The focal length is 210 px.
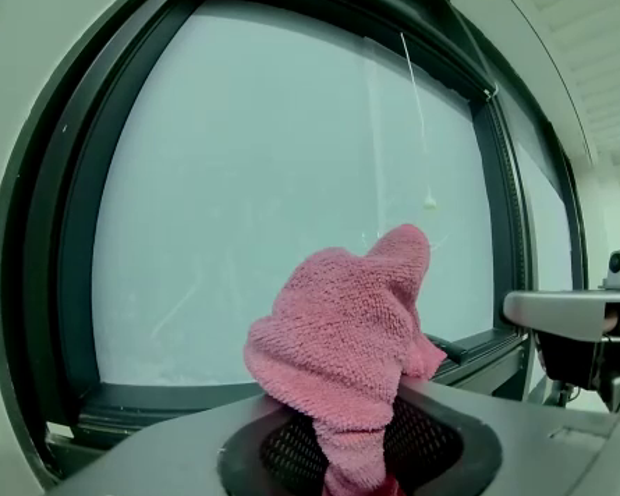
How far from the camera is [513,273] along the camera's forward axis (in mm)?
380

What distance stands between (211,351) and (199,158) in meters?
0.239

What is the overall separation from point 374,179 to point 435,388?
1.053 ft

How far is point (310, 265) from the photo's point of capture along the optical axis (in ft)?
0.290

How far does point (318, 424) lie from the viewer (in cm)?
5.8

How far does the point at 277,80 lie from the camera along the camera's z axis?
0.295 m

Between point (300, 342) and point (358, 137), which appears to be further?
point (358, 137)

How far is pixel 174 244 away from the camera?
9.18 inches

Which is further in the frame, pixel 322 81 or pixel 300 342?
pixel 322 81

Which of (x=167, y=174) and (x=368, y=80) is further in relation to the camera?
(x=368, y=80)

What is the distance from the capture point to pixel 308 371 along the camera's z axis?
0.065 m

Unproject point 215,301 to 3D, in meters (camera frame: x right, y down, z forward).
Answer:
(-0.114, 0.062, 0.240)

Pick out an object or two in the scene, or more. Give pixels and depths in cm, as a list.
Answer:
- pink cloth (347, 342): 6.6 cm

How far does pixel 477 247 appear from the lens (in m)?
0.410

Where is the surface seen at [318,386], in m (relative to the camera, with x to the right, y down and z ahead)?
(0.002, 0.046, 0.062)

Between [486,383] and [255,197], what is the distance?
0.556 meters

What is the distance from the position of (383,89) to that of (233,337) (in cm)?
51.2

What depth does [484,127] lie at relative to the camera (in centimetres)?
45.4
